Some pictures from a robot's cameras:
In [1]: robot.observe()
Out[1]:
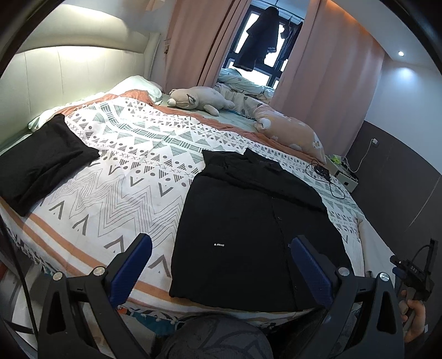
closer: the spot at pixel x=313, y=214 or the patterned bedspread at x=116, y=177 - the patterned bedspread at x=116, y=177
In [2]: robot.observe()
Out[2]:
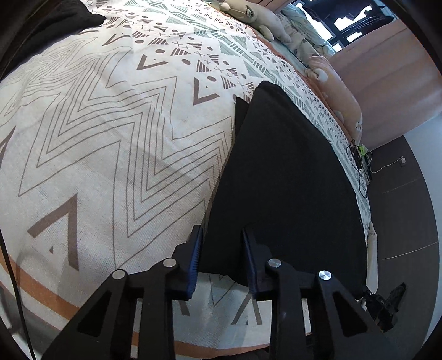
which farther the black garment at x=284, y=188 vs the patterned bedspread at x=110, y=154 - the black garment
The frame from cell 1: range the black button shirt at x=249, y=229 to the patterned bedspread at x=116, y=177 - 33 centimeters
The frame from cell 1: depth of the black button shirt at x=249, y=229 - 36 centimeters
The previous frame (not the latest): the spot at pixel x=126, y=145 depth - 51 centimeters
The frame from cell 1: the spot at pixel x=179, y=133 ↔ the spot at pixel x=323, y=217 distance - 68 centimeters
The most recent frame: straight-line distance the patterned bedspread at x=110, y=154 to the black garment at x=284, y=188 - 17 centimeters
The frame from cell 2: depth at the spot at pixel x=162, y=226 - 11 centimeters
